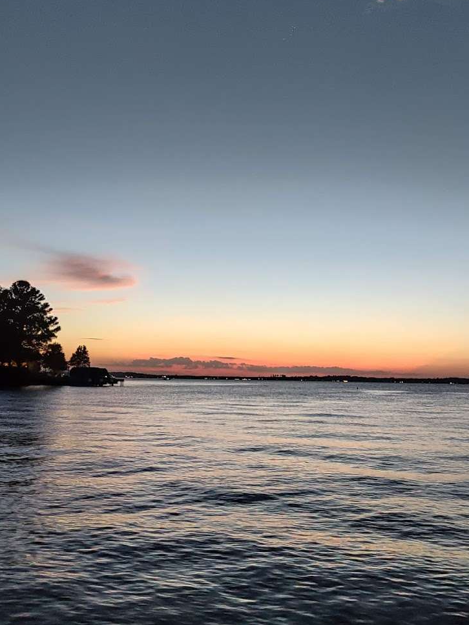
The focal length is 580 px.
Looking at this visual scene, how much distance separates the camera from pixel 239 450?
125 feet

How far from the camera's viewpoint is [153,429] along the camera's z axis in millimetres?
54445

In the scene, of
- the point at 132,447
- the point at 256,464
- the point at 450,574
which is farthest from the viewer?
the point at 132,447

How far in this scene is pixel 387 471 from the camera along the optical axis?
2925 centimetres

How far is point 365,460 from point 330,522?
16979 millimetres

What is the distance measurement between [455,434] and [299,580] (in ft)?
149

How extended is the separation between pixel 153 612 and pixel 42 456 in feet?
81.4

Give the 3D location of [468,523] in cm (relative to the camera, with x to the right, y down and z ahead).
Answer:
(744, 677, 1775)

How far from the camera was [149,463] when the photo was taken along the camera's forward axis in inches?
1225

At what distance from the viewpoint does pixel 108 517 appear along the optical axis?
18.2 metres

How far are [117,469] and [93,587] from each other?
56.9 feet

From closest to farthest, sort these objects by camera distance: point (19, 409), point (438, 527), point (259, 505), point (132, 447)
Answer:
point (438, 527) → point (259, 505) → point (132, 447) → point (19, 409)

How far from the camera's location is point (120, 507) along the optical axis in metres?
19.9

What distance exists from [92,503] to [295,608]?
11.9m

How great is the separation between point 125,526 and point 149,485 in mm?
7616

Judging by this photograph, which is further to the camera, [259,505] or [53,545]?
[259,505]

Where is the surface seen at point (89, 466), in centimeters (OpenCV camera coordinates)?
(-746, 802, 3002)

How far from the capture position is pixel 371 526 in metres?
17.3

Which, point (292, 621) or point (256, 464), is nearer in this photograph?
point (292, 621)

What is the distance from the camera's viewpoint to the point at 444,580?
12.4 meters

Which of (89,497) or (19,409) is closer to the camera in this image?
(89,497)

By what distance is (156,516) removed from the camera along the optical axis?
18377 mm

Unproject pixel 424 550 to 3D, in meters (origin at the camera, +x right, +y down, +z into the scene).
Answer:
(4.98, 6.28, 14.65)
